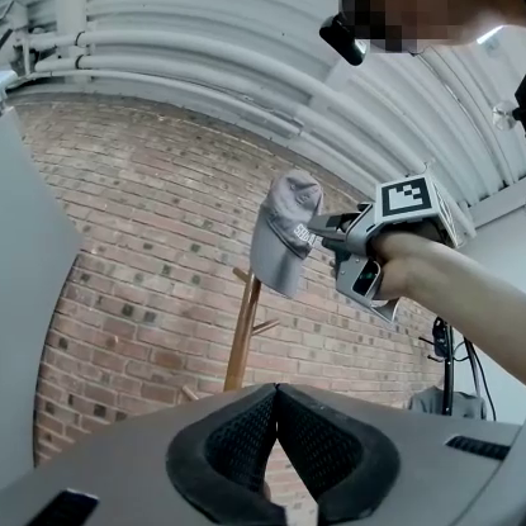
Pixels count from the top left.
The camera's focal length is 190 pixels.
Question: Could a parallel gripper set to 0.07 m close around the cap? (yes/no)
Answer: no

